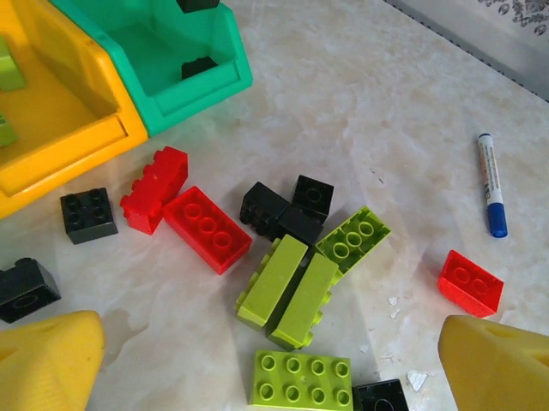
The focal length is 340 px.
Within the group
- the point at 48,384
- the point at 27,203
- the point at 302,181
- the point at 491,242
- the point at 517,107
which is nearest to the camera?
the point at 48,384

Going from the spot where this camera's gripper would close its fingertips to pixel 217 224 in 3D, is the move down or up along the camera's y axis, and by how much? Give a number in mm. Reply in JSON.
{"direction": "up", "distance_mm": 22}

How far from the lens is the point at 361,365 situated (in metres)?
0.240

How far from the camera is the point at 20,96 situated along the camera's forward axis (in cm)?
29.9

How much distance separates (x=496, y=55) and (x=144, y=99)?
0.566 metres

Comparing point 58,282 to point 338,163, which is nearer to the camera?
point 58,282

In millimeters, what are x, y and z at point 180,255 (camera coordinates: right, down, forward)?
(-67, 36, 257)

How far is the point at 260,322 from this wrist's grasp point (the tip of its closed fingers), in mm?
131

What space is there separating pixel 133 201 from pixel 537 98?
21.55 inches

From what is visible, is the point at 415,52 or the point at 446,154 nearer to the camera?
the point at 446,154

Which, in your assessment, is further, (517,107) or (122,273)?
(517,107)

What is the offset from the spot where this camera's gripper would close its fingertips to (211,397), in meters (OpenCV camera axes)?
(-0.037, 0.086, 0.119)

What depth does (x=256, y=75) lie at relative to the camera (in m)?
0.381

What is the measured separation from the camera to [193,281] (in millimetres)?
249

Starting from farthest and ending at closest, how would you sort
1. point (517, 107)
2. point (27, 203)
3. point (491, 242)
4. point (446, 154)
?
point (517, 107), point (446, 154), point (491, 242), point (27, 203)

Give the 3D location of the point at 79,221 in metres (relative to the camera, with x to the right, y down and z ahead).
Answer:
(-0.131, 0.009, 0.232)

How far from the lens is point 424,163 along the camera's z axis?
0.359 meters

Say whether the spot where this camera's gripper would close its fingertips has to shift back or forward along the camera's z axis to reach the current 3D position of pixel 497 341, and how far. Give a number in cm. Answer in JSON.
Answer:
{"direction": "back", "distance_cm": 2.0}

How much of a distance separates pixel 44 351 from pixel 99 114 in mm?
271

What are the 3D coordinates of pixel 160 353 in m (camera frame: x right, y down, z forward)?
(-0.071, 0.095, 0.220)

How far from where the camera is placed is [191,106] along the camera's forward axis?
0.954ft

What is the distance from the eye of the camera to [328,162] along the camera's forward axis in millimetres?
334

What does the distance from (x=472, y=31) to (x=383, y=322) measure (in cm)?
52.9

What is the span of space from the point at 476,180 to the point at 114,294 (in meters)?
0.367

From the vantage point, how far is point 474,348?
3.14 inches

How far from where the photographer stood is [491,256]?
0.311 m

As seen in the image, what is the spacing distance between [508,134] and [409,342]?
1.031 feet
